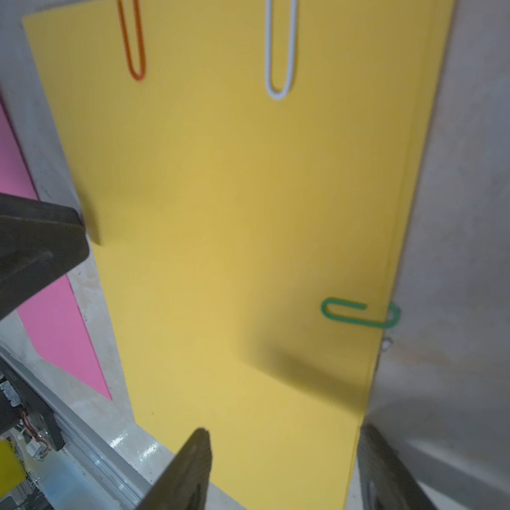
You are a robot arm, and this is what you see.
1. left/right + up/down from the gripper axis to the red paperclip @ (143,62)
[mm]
To center the red paperclip @ (143,62) on the tool axis, the gripper moves 44 millimetres to the left and 102 millimetres up.
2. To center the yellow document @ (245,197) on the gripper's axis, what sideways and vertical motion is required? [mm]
You'd move 13 millimetres to the left and 68 millimetres up.
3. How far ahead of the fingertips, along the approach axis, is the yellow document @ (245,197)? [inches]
0.8 inches from the fingertips.
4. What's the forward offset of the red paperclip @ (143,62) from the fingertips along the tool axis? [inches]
Something like 1.6 inches.
